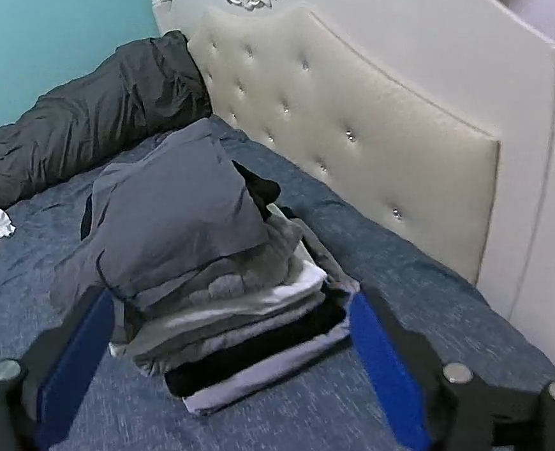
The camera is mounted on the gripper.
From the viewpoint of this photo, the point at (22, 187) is 96.7 cm away.
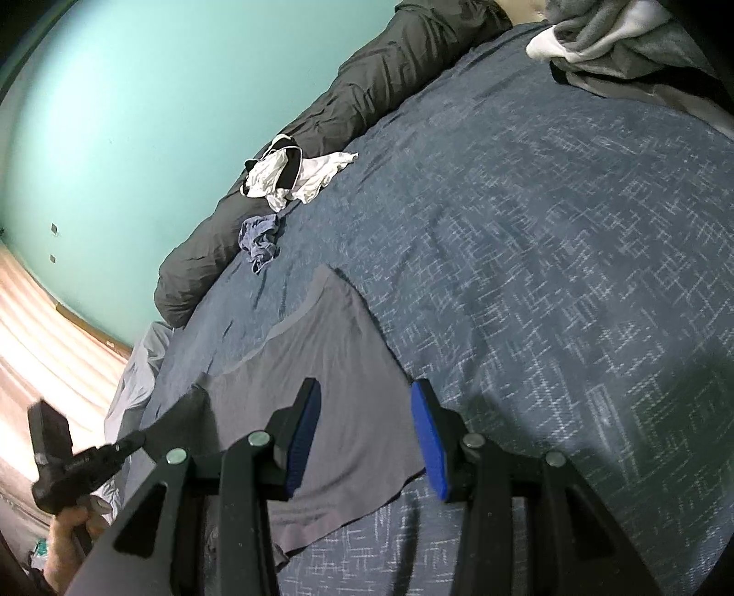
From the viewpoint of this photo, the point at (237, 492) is 5.5 cm away.
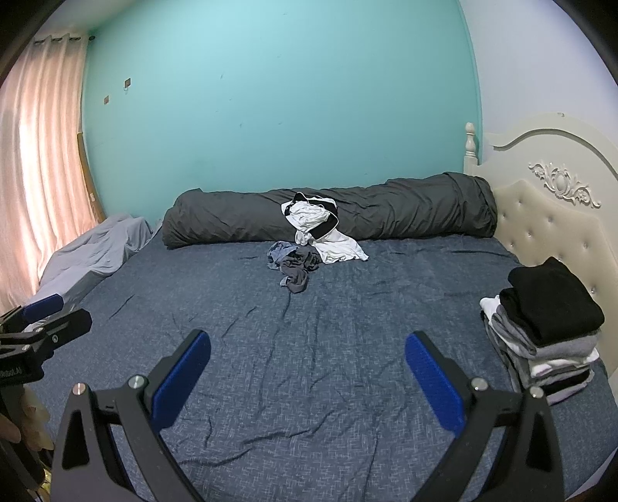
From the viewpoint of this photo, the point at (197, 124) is 111.0 cm away.
